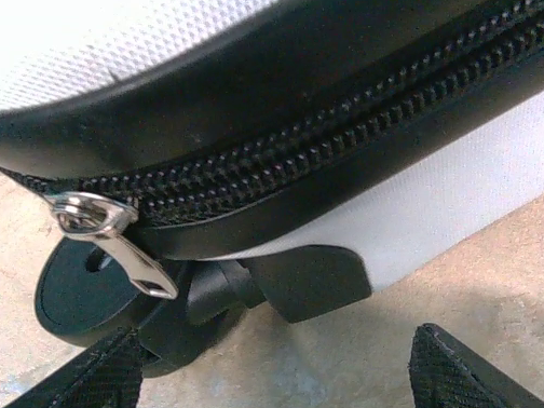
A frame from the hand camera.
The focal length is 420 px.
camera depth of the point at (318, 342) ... 15 centimetres
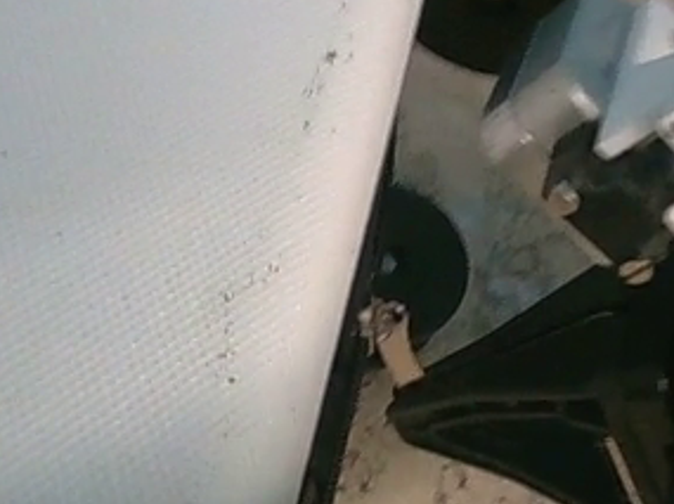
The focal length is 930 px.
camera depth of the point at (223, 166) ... 12 centimetres
